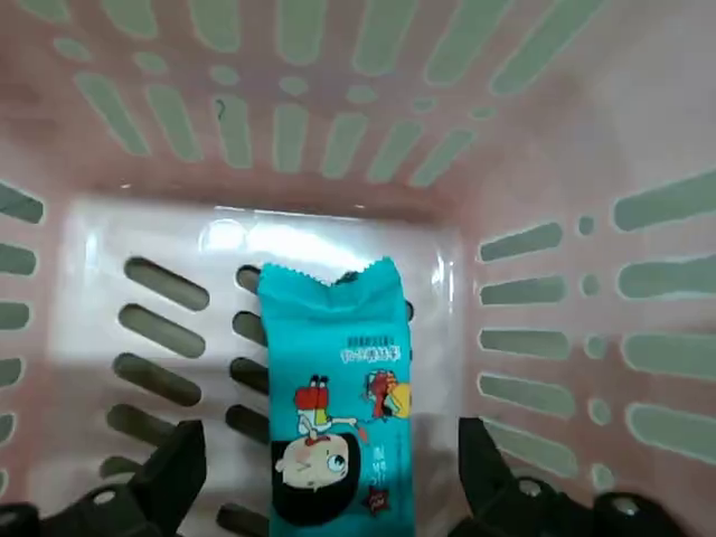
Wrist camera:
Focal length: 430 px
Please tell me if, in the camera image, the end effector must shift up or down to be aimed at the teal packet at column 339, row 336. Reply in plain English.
The gripper, to aim squarely at the teal packet at column 339, row 336, must move in the image up.

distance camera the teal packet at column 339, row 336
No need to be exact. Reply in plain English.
The picture puts the teal packet at column 339, row 336 at a depth of 6 inches.

